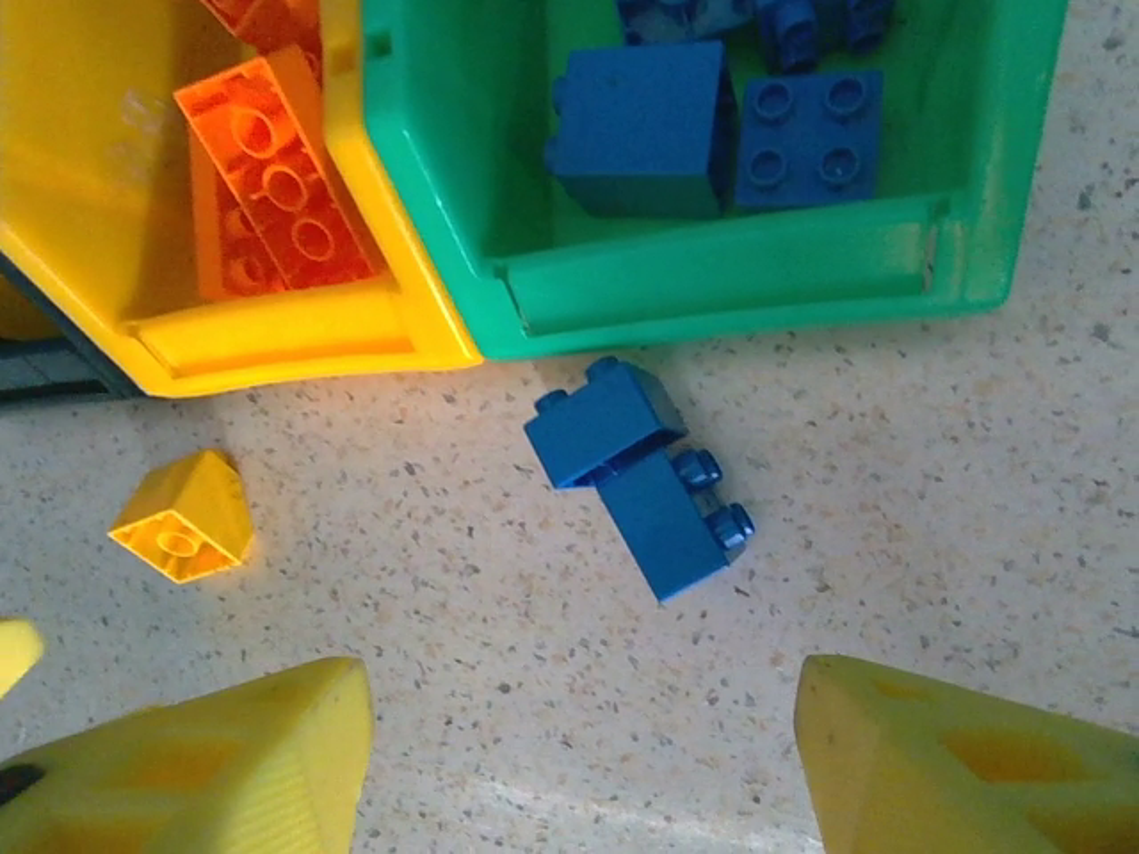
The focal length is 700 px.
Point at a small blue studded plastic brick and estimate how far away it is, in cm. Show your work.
Pixel: (682, 534)
Edges: (645, 455), (712, 573)
Apparent size = sqrt((712 - 645)**2 + (573 - 455)**2) = 136 px
Physical size ~ 3.1 cm
Depth = focal length * physical size / apparent size = 700 * 3.1 / 136 = 16.0 cm
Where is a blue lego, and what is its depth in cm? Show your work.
Pixel: (812, 128)
Edges: (741, 140), (878, 140)
Apparent size = 878 - 741 = 137 px
Physical size ~ 3.1 cm
Depth = focal length * physical size / apparent size = 700 * 3.1 / 137 = 15.8 cm
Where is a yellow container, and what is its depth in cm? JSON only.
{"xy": [96, 214], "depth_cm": 20.0}
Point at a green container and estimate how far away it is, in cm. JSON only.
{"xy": [547, 280], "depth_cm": 16.1}
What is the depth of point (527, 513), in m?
0.210
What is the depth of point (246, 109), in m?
0.187
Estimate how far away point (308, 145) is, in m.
0.187
